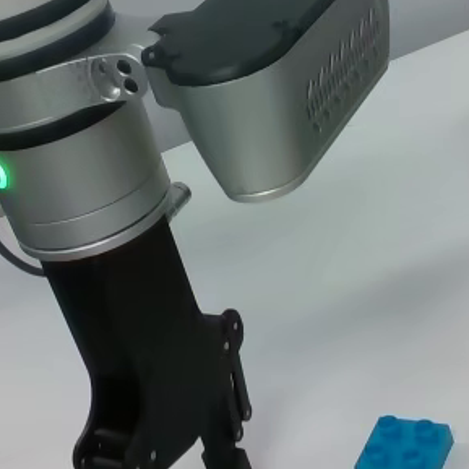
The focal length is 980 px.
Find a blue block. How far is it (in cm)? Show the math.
Pixel: (403, 458)
Endpoints: (365, 447), (444, 461)
Size in the image = √((444 − 365)² + (461 − 447)²) = 80 px
Real size ≈ 3.2 cm
Distance = focal length × real size ÷ size in the image = 980 × 3.2 ÷ 80 = 39.2 cm
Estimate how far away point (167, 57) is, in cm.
30.0
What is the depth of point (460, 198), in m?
0.58
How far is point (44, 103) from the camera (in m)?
0.31
